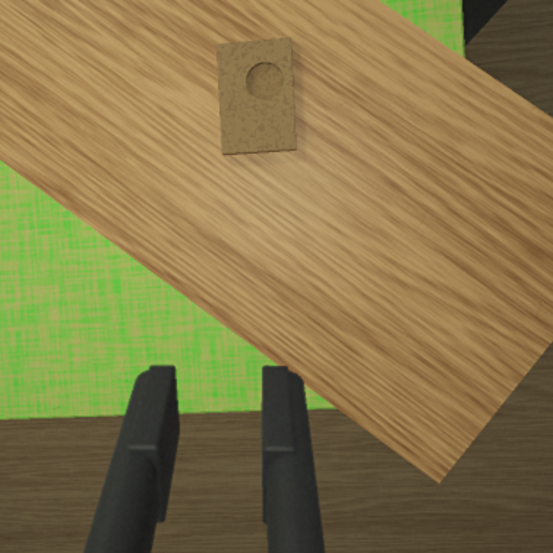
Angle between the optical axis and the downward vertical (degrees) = 5°
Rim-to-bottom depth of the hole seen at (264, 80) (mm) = 5 millimeters
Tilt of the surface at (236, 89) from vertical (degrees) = 90°
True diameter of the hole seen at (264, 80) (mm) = 30 millimeters
